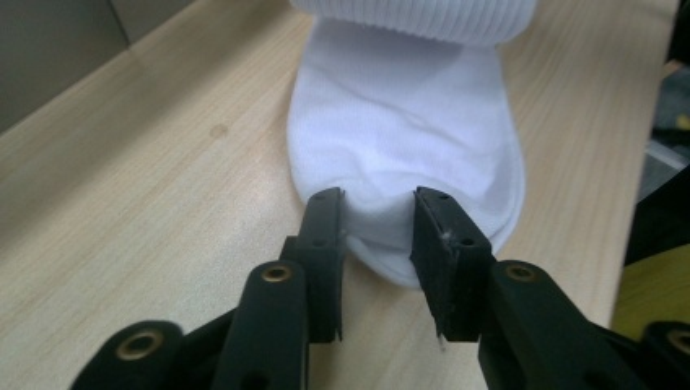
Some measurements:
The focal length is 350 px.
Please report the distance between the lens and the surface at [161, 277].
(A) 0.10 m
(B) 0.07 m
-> A
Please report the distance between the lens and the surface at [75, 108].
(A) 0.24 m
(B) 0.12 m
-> B
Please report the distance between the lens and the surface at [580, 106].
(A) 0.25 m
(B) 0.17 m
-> B
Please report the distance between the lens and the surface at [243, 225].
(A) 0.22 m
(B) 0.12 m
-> B
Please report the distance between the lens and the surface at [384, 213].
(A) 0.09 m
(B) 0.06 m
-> A
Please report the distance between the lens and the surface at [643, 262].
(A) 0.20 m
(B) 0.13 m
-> A
